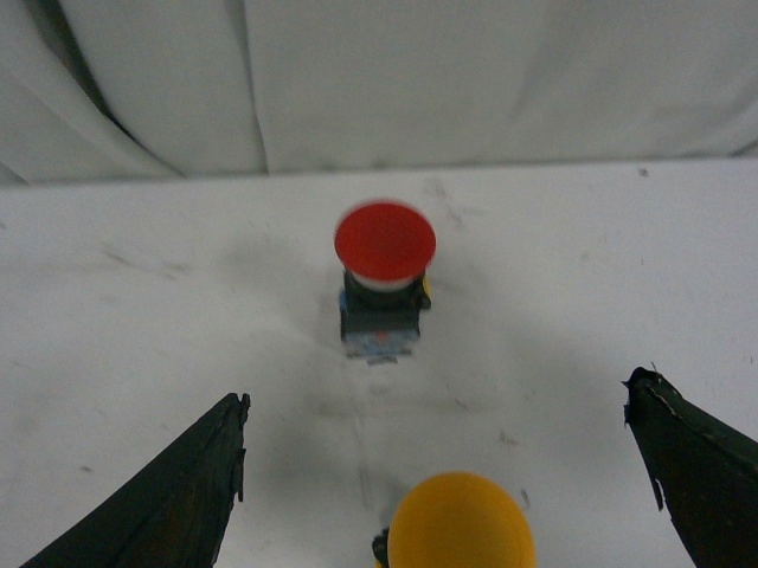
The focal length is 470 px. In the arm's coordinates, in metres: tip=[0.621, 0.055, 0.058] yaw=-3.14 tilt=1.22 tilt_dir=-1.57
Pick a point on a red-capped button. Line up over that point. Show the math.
Red-capped button: pixel (384, 243)
Spot straight below the gripper: (393, 526)
Error right in the image ~ -0.006 m
Error up in the image ~ 0.078 m
Image right, in the arm's axes = (cos(yaw), sin(yaw)) = (cos(-3.14), sin(-3.14)) = (-1.000, -0.002)
Image up, in the arm's axes = (-sin(yaw), cos(yaw)) = (0.002, -1.000)
Move = error right * image right + error up * image up = -0.006 * (-1.000, -0.002) + 0.078 * (0.002, -1.000) = (0.006, -0.078) m
New position = tip + move = (0.621, 0.055) + (0.006, -0.078) = (0.627, -0.023) m
Length of the move = sqrt(0.006**2 + (-0.078)**2) = 0.078 m
Lined up before the move (within 0.02 m)? 0.078 >= 0.02, so no
